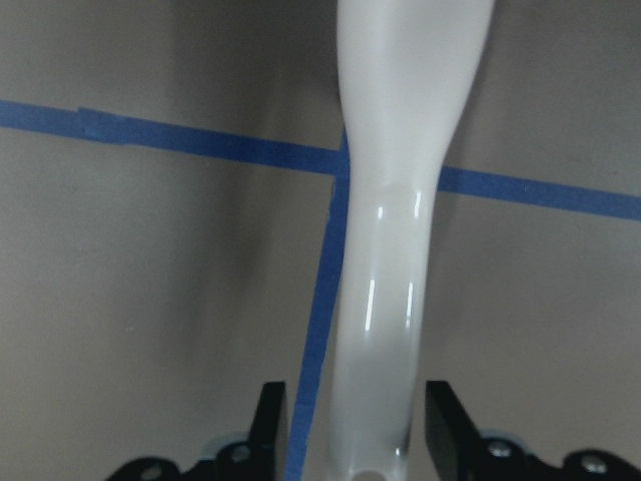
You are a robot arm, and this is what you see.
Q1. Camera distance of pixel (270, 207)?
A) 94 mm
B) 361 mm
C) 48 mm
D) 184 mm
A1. D

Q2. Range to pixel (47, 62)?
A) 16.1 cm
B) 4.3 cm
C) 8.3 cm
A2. A

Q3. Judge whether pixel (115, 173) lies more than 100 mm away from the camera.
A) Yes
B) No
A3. A

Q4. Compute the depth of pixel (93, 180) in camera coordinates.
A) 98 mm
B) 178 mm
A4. B

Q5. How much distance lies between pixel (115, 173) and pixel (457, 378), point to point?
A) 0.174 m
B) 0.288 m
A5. A

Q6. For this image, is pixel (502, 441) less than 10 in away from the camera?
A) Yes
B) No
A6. A

